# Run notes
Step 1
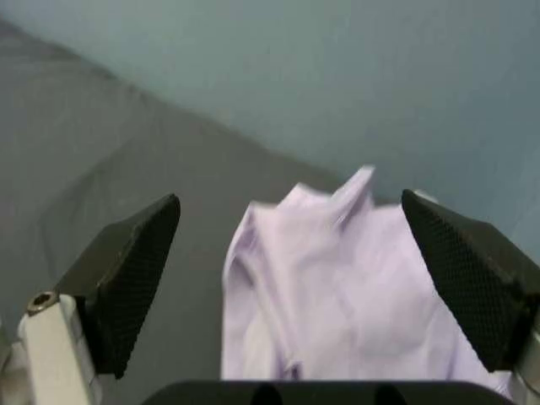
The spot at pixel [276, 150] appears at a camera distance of 603 millimeters.
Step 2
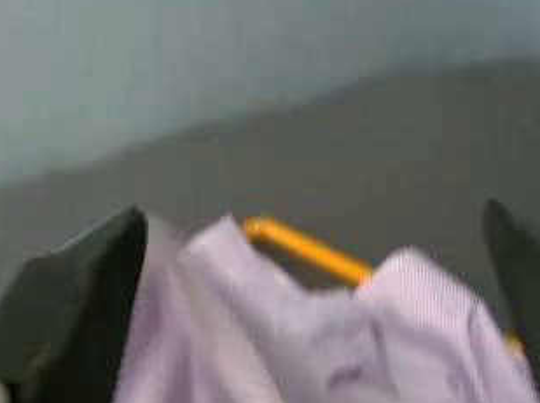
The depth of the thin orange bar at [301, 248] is 422 millimeters.
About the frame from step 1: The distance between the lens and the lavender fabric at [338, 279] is 275 millimeters.
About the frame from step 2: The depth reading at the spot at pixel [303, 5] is 480 millimeters.
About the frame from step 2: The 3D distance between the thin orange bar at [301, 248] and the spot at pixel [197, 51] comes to 173 millimeters.
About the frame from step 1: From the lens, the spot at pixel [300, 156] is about 587 millimeters away.
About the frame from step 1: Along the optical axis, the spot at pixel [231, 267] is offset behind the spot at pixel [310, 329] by 67 millimeters.
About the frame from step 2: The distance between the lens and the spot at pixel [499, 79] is 491 millimeters.
